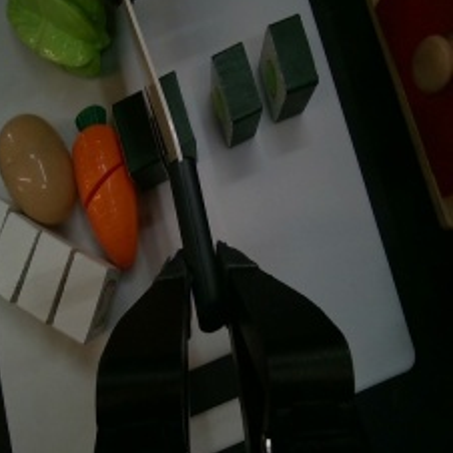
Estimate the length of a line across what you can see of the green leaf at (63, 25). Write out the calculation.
Real size ≈ 7.0 cm
Opposite edges: (11, 25), (107, 25)
Size in the image = 107 - 11 = 96 px
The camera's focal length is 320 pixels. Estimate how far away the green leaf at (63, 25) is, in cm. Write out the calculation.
Depth = focal length × real size / size in the image = 320 × 7.0 / 96 = 23.3 cm
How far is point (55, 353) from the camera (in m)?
0.234
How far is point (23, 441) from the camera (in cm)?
22.8
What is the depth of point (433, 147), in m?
0.224
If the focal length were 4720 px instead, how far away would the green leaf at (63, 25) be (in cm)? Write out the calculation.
Depth = focal length × real size / size in the image = 4720 × 7.0 / 96 = 344.2 cm
